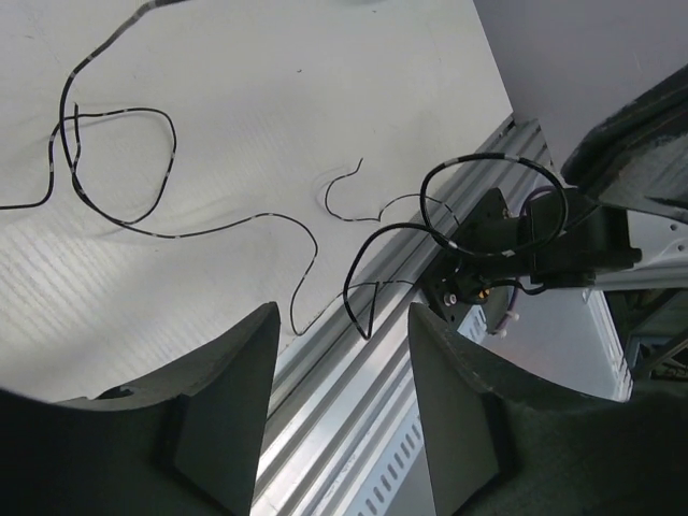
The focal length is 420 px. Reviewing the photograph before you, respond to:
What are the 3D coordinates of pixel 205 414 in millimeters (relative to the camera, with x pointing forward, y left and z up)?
(72, 24, -26)

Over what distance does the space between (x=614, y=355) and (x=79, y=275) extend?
2.921 feet

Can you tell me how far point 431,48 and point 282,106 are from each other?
0.784 ft

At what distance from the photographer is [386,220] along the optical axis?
14.89 inches

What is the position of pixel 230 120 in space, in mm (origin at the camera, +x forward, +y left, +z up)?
(279, 77, 95)

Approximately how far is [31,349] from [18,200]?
0.231 ft

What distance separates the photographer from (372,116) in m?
0.379

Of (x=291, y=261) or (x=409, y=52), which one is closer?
(x=291, y=261)

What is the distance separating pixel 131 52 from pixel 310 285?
18.2cm

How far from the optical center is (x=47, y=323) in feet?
0.654

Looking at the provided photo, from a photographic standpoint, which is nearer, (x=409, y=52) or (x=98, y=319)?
(x=98, y=319)

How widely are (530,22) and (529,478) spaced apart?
678mm

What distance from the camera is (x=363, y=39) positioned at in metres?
0.383

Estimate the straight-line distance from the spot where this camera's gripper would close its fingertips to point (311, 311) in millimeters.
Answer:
163

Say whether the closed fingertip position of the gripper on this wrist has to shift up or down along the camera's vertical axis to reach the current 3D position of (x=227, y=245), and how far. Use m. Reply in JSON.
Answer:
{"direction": "up", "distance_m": 0.029}

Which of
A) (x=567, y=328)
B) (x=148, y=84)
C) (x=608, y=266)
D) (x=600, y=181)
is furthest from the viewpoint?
(x=567, y=328)

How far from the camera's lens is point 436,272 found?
0.412 meters

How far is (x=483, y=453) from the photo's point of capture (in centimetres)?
6.6

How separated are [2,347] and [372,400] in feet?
0.806

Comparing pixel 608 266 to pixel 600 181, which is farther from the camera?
pixel 608 266

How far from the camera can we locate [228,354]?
0.096 m

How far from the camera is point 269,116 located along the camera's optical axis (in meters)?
0.302

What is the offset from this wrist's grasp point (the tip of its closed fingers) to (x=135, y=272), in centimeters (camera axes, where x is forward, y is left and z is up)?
(7.9, 11.3, 1.3)

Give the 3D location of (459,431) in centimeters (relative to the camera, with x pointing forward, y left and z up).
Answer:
(7.9, -2.1, -3.2)

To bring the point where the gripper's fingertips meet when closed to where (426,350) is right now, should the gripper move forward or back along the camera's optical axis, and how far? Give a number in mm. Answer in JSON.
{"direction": "back", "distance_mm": 37}

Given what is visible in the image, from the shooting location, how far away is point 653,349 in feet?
8.707

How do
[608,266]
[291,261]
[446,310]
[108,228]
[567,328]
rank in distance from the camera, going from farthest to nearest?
[567,328] > [446,310] > [608,266] > [291,261] > [108,228]
